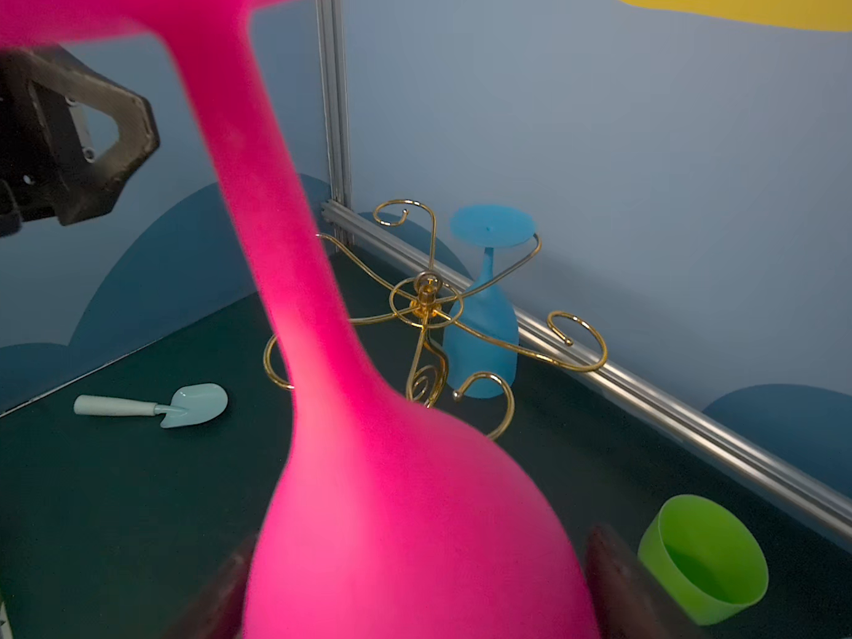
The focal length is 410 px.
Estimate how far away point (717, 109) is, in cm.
44.3
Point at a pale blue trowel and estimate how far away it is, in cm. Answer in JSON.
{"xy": [199, 403], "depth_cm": 62.0}
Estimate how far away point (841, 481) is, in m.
0.502
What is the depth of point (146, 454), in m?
0.568
